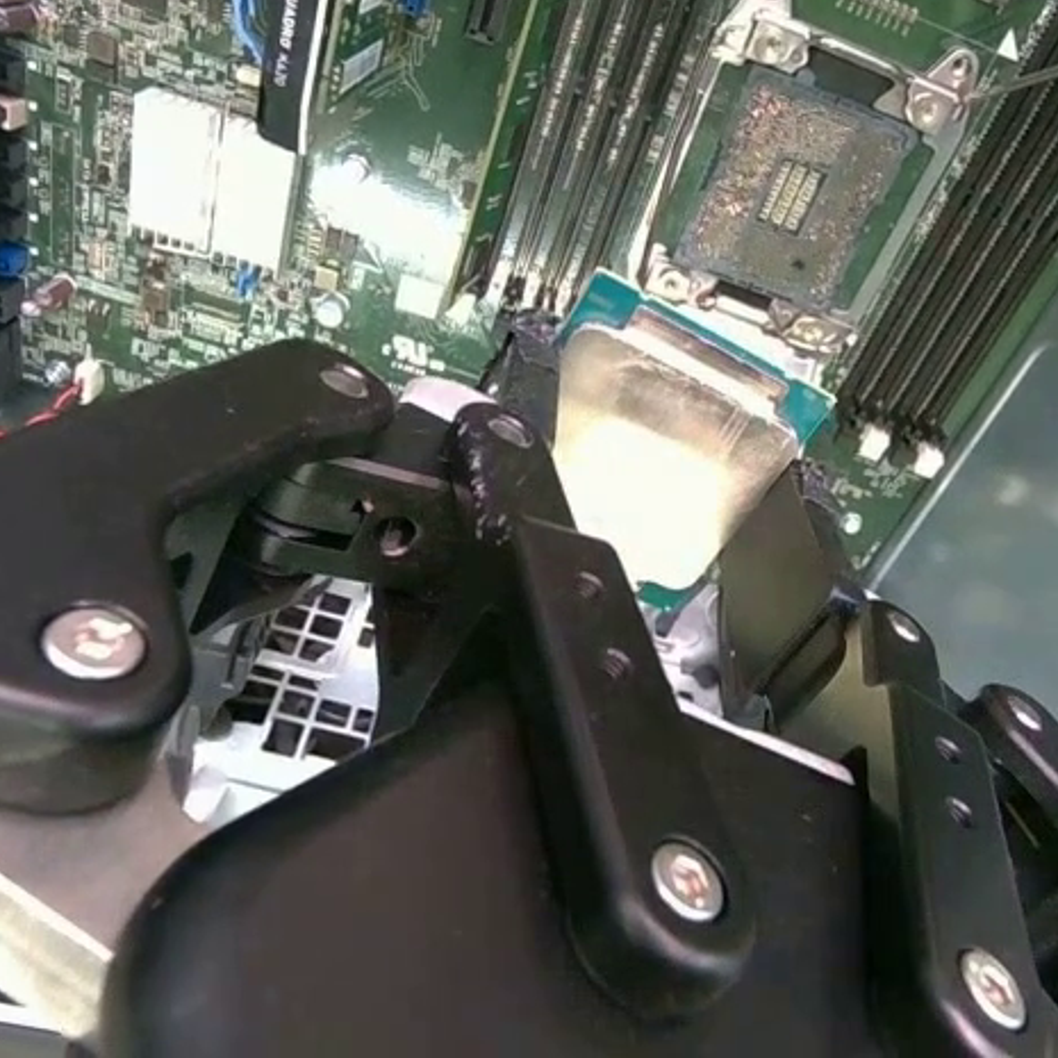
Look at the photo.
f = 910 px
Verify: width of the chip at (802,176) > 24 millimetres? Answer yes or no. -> yes
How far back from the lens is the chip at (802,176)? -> around 25.6 centimetres
